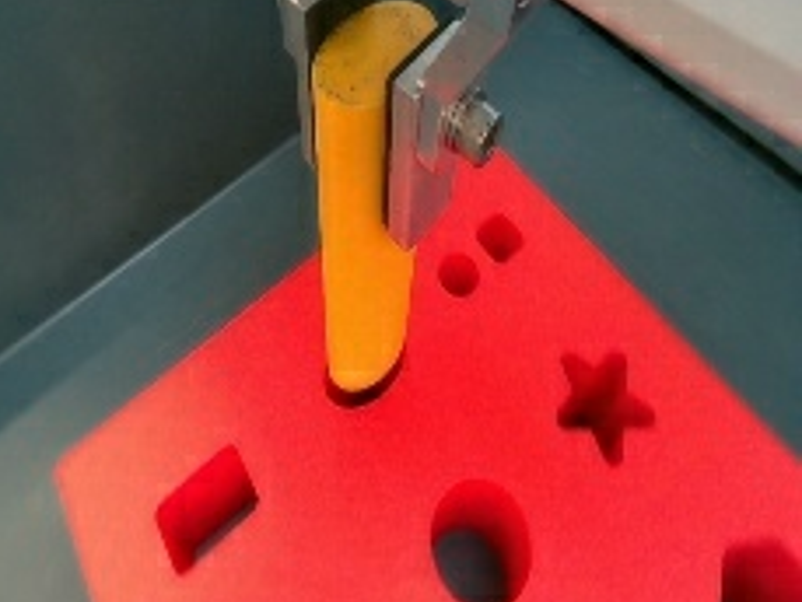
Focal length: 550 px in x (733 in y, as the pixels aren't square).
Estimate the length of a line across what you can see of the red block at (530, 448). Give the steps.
Real span: about 27.4 cm
Edge pixels: (75, 448), (786, 448)
Span in the image = 786 - 75 = 711 px
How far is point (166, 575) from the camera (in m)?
0.196
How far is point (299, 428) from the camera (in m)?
0.218
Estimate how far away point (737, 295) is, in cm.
28.6
